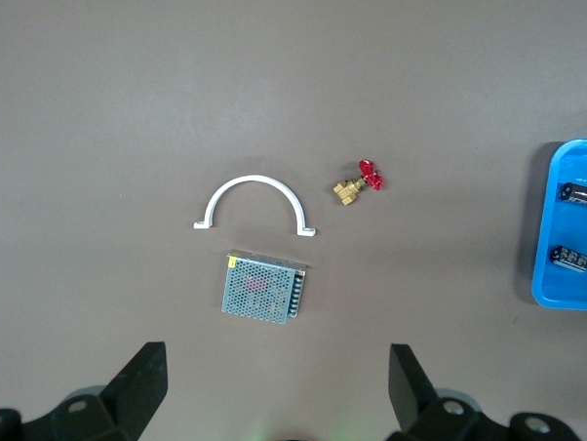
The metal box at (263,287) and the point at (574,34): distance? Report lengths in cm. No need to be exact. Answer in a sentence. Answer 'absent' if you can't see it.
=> Measured point to point, the metal box at (263,287) and the point at (574,34) are 60 centimeters apart.
